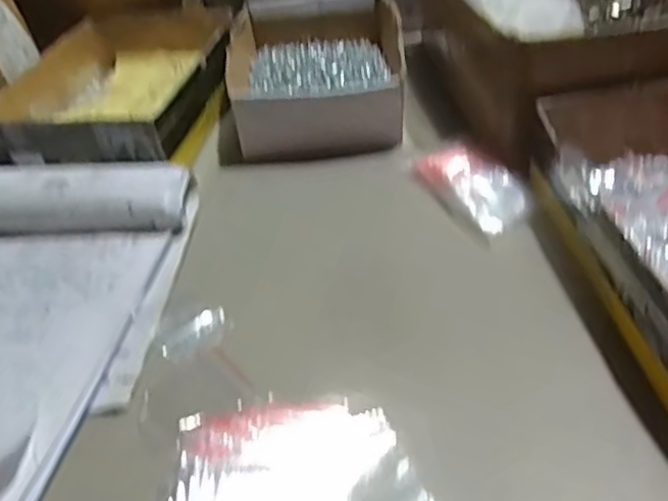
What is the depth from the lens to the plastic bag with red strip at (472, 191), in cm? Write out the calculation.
Edge pixels: (422, 154), (523, 221)
Actual size parallel to the image plane ≈ 10.0 cm
Size in pixels = √((523 - 422)² + (221 - 154)²) = 121 px
Focal length ≈ 650 px
Depth = focal length × actual size / size in pixels = 650 × 10.0 / 121 = 53.7 cm
